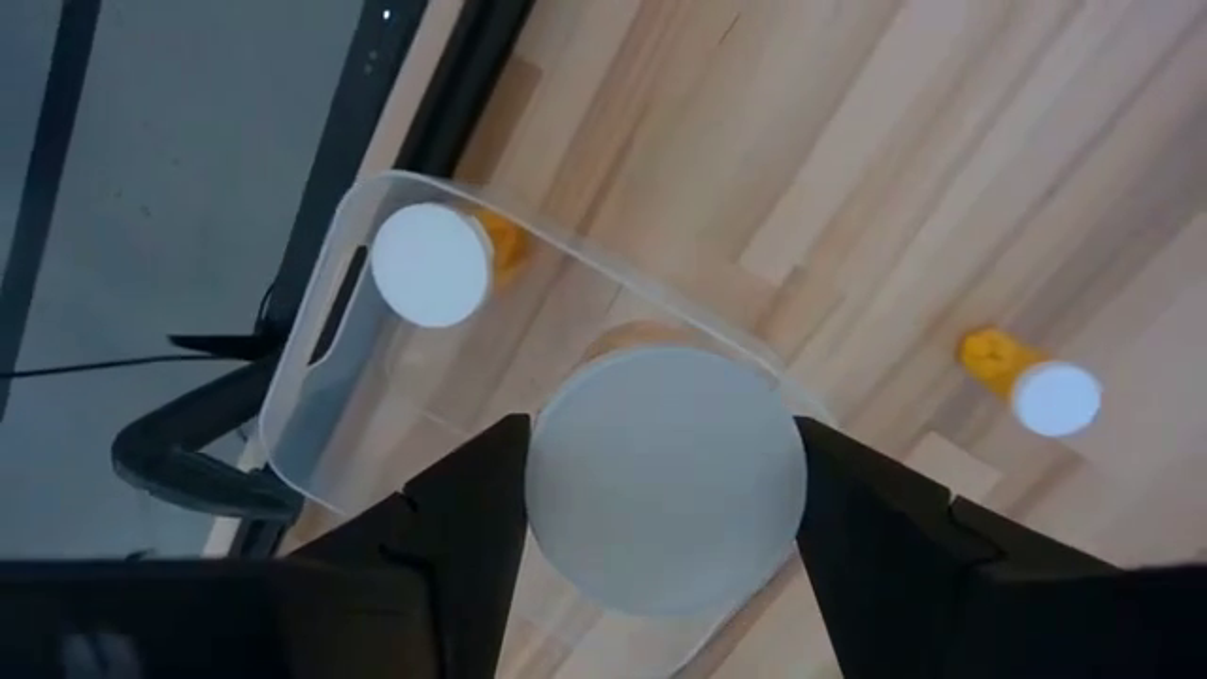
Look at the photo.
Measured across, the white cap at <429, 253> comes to 4.6 centimetres.
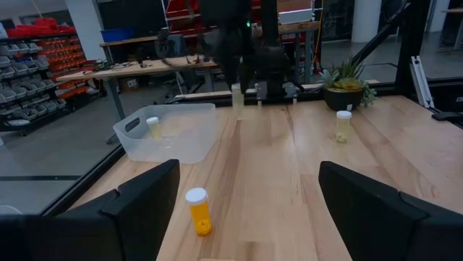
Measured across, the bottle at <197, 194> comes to 2.2 centimetres.
